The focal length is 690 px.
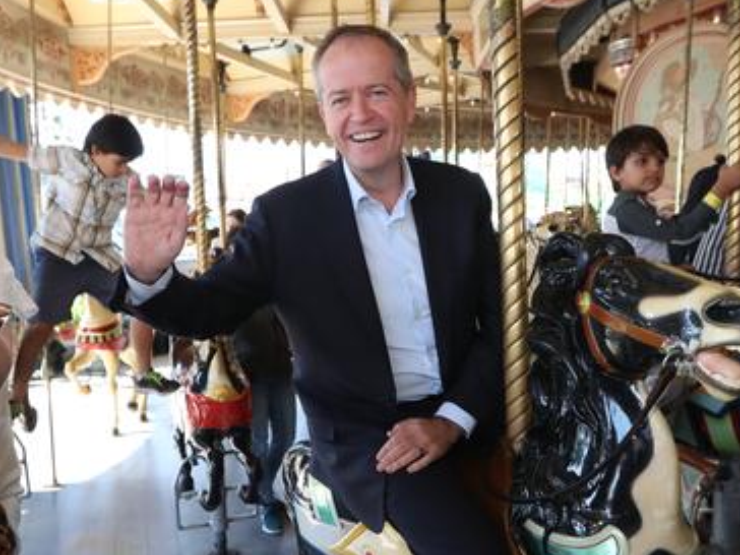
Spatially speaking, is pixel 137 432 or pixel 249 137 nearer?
pixel 137 432

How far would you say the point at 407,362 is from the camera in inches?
56.6

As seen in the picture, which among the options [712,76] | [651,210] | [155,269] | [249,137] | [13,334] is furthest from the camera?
[249,137]

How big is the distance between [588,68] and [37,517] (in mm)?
7198

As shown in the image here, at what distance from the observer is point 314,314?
1388 millimetres

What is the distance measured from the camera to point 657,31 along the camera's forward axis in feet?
17.4

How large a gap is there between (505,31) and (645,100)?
14.0 feet

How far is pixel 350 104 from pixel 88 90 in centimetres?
703

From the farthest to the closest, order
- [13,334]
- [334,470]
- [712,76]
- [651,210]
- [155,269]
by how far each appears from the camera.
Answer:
[712,76] → [651,210] → [334,470] → [155,269] → [13,334]

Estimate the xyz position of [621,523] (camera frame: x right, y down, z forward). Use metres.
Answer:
(0.40, 0.40, 1.13)

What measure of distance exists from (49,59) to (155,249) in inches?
261

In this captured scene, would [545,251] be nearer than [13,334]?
No

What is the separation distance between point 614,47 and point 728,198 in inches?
132

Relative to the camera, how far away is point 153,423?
5.37 m

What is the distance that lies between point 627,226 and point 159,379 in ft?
9.55

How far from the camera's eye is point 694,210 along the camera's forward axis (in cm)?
243

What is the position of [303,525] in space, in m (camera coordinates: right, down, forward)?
(-0.15, 0.58, 1.54)

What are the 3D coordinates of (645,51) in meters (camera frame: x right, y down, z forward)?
(1.89, -1.55, 5.21)

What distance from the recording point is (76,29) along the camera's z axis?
701 cm

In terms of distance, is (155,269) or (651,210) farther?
(651,210)

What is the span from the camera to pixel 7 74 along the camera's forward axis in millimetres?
5717

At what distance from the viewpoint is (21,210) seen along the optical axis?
7345mm

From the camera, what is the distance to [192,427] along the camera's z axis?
2992 mm
